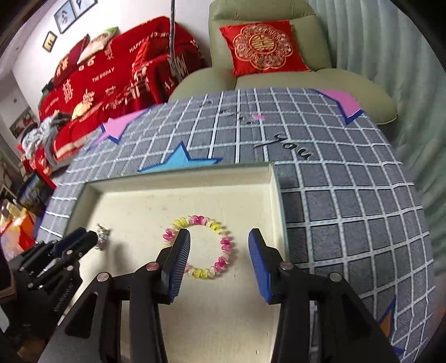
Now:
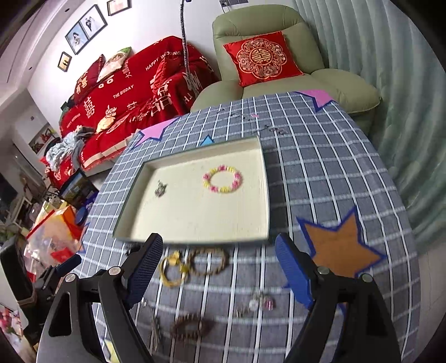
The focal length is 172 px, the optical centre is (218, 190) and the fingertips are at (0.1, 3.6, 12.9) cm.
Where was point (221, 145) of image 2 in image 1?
[196, 172]
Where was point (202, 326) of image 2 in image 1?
out of view
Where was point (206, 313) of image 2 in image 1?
out of view
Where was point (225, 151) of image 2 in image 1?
[204, 183]
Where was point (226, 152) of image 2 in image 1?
[206, 184]
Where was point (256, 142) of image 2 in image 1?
[262, 174]
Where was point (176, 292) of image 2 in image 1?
out of view
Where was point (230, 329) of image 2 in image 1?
out of view
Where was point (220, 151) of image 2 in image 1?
[196, 181]
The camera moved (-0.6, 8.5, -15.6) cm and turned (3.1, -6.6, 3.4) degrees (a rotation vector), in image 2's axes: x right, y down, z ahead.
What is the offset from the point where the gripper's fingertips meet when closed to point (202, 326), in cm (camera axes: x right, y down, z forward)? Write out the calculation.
In image 1: out of view, so can't triangulate
Estimated depth ~ 17.9 cm
Right of the camera ~ -2.2 cm
Down from the camera ~ 18.4 cm
Offset = (right, down, depth) - fingertips = (-2.2, 18.4, 17.9) - (0.1, 3.6, 12.9) = (-2.3, 14.8, 5.0) cm
Between the fingers? no
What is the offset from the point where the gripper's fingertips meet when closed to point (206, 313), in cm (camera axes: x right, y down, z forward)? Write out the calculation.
In image 1: out of view, so can't triangulate
Estimated depth ~ 19.1 cm
Right of the camera ~ -1.6 cm
Down from the camera ~ 16.7 cm
Offset = (right, down, depth) - fingertips = (-1.6, 16.7, 19.1) - (0.1, 3.6, 12.9) = (-1.7, 13.1, 6.2) cm
Between the fingers? no
